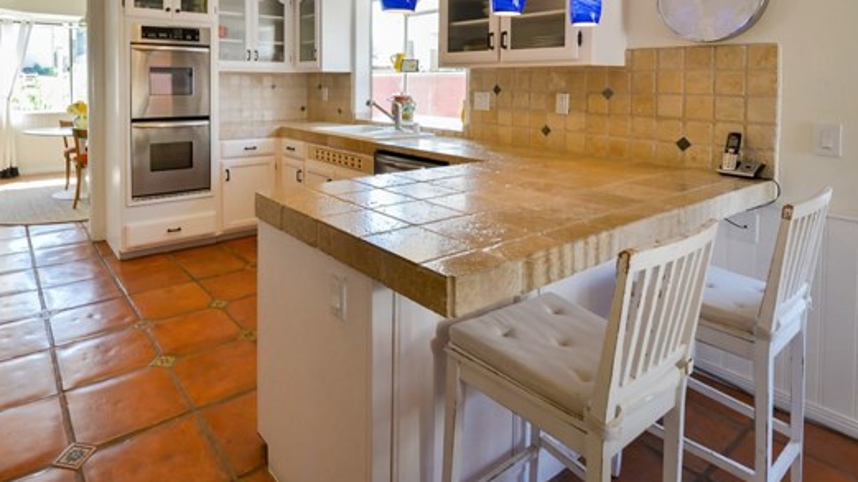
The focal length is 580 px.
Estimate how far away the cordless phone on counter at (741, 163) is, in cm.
237.5
